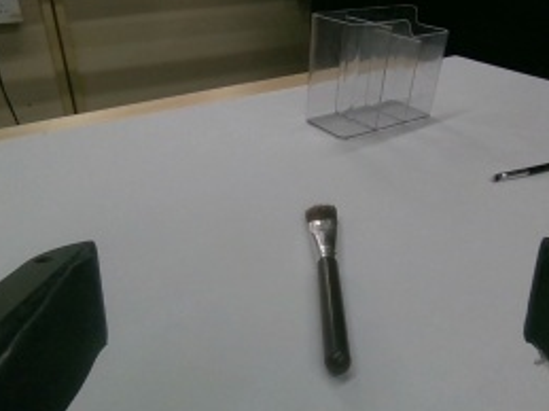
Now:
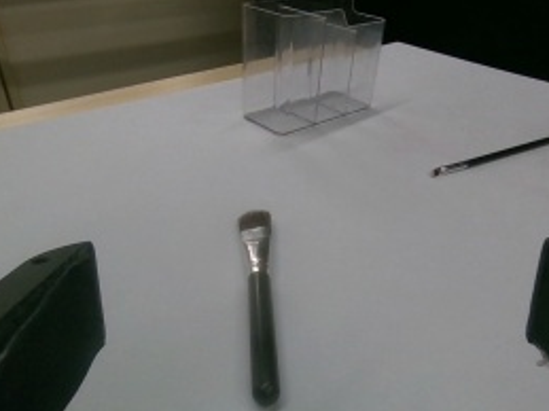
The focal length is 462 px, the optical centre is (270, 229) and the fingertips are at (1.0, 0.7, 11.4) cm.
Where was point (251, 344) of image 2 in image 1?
[322, 319]
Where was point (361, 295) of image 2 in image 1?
[425, 285]
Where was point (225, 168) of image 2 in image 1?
[290, 167]
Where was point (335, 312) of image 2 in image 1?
[401, 298]
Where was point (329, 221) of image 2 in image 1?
[392, 218]
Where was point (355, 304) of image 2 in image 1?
[419, 292]
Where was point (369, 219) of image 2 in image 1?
[431, 218]
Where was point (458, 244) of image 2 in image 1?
[520, 245]
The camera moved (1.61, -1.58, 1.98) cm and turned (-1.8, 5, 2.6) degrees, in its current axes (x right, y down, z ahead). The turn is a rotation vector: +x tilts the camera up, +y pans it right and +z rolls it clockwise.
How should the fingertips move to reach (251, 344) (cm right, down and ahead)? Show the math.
Match in image 1: (322, 319)
Lens distortion: small
Corrected for the turn = (322, 319) rotated by (1.8, -5, -2.6) degrees = (285, 302)
Disparity in y = 302 - 344 = -42 px
Pixels from centre = 302 - 229 = 73 px
Depth = (focal length * move down - pixels from centre * move ahead) / disparity = (462 * (-1.58) - 73 * 1.98) / (-42) = (-729.96 - 144.54) / (-42) = -874.5 / (-42) = 20.8 cm
Right of the camera = (x - centre x) * depth / focal length = (251 - 270) * 20.8 / 462 = -0.9 cm
Down from the camera = (y - centre y) * depth / focal length = (344 - 229) * 20.8 / 462 = 5.2 cm
From the fingertips = (right, down, depth) - fingertips = (-0.9, 5.2, 20.8) - (1.0, 0.7, 11.4) = (-1.9, 4.5, 9.4) cm
Between the fingers? no
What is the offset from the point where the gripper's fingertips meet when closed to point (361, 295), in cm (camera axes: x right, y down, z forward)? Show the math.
Match in image 1: (425, 285)
Lens distortion: small
Corrected for the turn = (425, 285) rotated by (1.8, -5, -2.6) degrees = (383, 263)
Disparity in y = 263 - 295 = -32 px
Pixels from centre = 263 - 229 = 34 px
Depth = (focal length * move down - pixels from centre * move ahead) / disparity = (462 * (-1.58) - 34 * 1.98) / (-32) = (-729.96 - 67.32) / (-32) = -797.28 / (-32) = 24.9 cm
Right of the camera = (x - centre x) * depth / focal length = (361 - 270) * 24.9 / 462 = 4.9 cm
Down from the camera = (y - centre y) * depth / focal length = (295 - 229) * 24.9 / 462 = 3.6 cm
From the fingertips = (right, down, depth) - fingertips = (4.9, 3.6, 24.9) - (1.0, 0.7, 11.4) = (3.9, 2.9, 13.5) cm
Between the fingers? no
